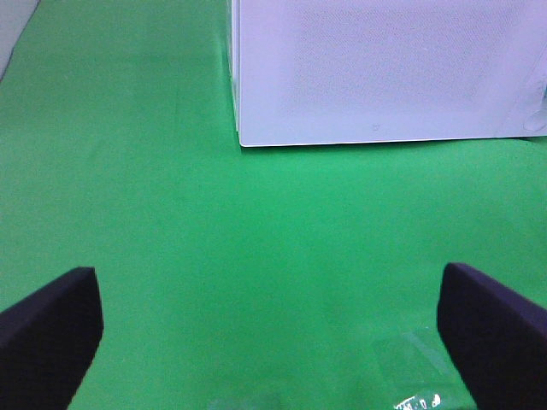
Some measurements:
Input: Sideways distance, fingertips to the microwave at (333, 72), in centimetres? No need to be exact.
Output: Right by 7 centimetres
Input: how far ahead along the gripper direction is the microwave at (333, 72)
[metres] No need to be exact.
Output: 0.36 metres
